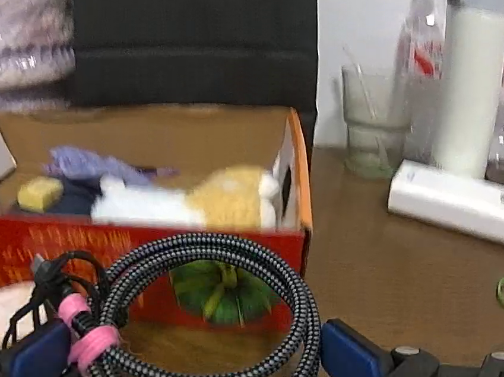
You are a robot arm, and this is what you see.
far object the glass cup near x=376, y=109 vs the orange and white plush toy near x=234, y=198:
the glass cup
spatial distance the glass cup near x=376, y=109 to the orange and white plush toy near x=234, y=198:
234 mm
